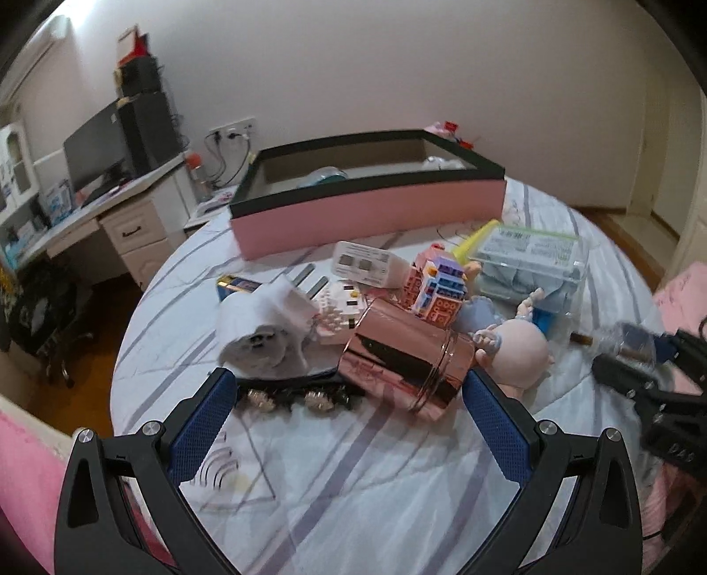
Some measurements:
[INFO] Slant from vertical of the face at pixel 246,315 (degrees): 84
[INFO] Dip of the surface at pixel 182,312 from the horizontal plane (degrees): 0
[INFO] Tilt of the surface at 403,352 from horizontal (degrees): 28
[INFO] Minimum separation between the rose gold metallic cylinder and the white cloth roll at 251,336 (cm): 3.4
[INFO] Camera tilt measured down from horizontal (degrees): 41
